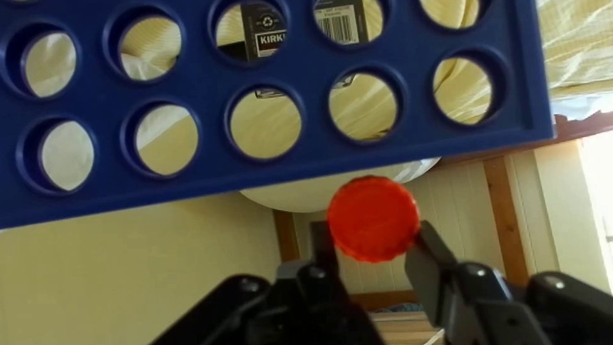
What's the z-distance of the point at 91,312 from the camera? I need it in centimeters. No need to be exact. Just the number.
136

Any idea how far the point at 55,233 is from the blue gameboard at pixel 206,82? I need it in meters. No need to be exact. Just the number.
1.38

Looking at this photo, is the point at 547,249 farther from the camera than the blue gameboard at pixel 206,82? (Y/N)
Y

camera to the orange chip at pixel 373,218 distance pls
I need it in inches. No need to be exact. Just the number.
6

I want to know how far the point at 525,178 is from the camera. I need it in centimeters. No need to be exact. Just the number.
155

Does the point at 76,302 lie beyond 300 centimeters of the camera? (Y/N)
N

